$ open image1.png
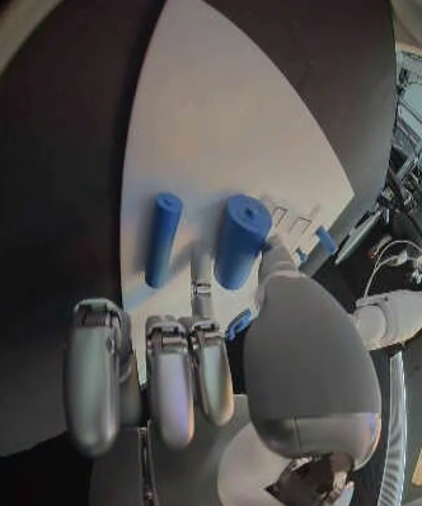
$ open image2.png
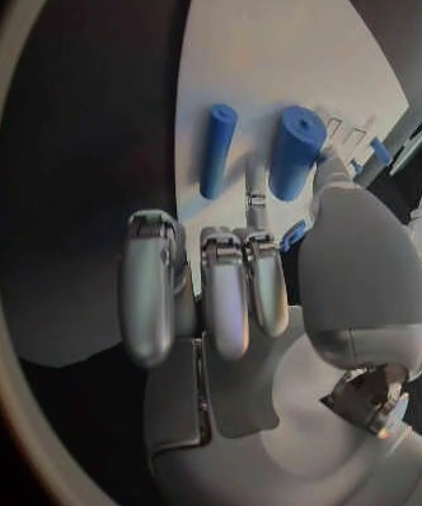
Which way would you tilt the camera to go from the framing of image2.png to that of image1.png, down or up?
up
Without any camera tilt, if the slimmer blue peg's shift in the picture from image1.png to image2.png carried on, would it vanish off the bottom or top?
top
